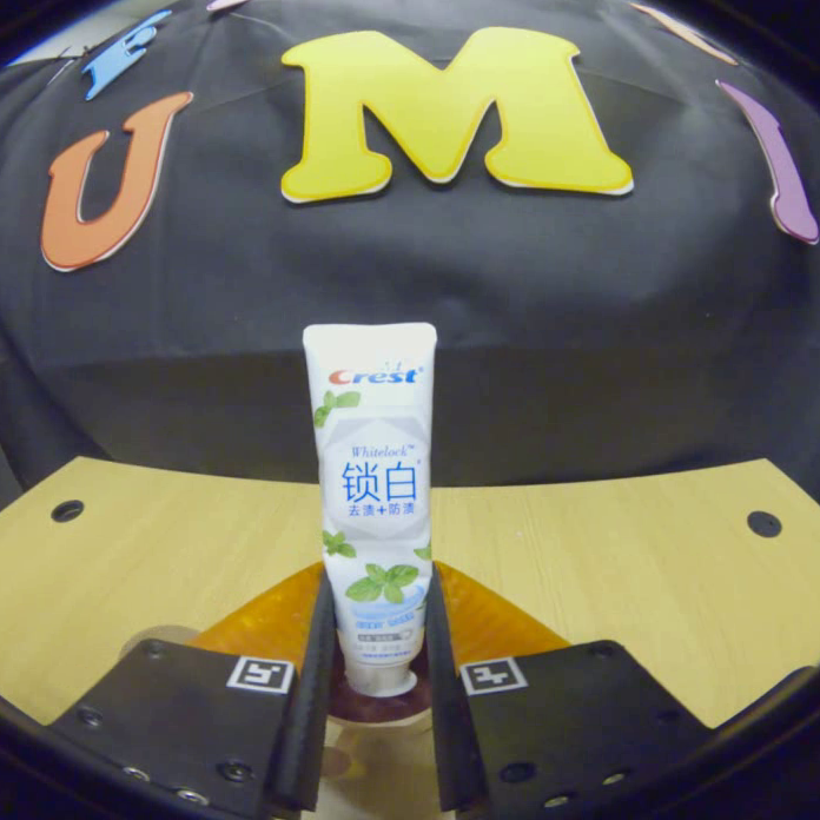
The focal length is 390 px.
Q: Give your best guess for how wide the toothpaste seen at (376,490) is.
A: 0.03 m
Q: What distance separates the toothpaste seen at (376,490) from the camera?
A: 0.11 m
